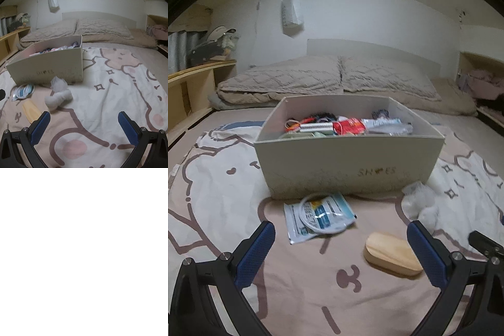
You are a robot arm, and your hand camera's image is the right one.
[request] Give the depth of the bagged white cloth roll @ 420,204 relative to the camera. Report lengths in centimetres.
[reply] 21.1 cm.
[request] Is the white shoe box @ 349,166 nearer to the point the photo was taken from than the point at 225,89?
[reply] Yes.
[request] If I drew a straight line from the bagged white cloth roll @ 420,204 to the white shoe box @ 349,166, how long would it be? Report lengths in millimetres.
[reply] 124 mm.
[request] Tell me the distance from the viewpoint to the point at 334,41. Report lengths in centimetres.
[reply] 88.1 cm.
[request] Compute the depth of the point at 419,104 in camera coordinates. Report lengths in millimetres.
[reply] 818 mm.
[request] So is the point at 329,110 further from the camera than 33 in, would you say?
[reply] No.
